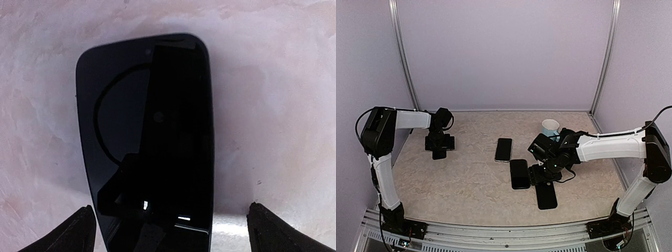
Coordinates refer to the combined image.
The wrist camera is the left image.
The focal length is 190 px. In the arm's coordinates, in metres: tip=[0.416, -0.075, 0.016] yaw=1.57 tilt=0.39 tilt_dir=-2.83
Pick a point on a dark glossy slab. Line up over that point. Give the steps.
Dark glossy slab: pixel (152, 141)
Going straight down, the gripper lands at: (172, 210)
Error right in the picture ~ -0.009 m
Error up in the picture ~ 0.042 m
Picture right, in the arm's axes = (cos(yaw), sin(yaw)) = (cos(1.57), sin(1.57)) = (0.001, 1.000)
Picture up, in the arm's axes = (-sin(yaw), cos(yaw)) = (-1.000, 0.001)
Move = error right * picture right + error up * picture up = -0.009 * (0.001, 1.000) + 0.042 * (-1.000, 0.001) = (-0.042, -0.009) m
Target = tip + move = (0.416, -0.075) + (-0.042, -0.009) = (0.374, -0.084) m
Distance to move = sqrt((-0.042)**2 + (-0.009)**2) = 0.043 m
Lined up to begin with (within 0.02 m)? 0.043 >= 0.02, so no
